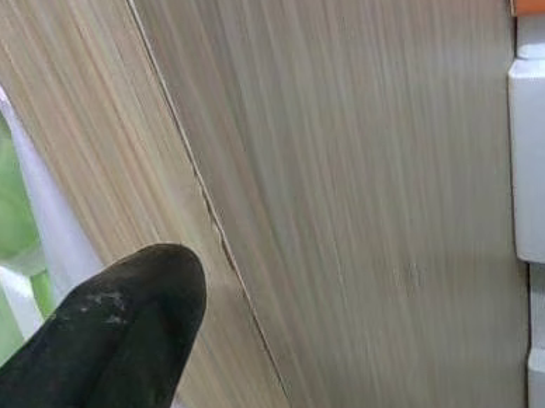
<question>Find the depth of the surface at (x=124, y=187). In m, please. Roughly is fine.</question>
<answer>around 0.12 m</answer>
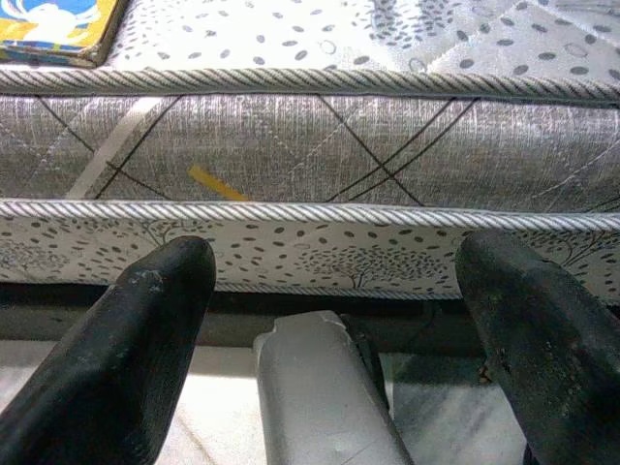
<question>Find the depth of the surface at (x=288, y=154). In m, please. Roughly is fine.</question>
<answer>around 0.19 m</answer>
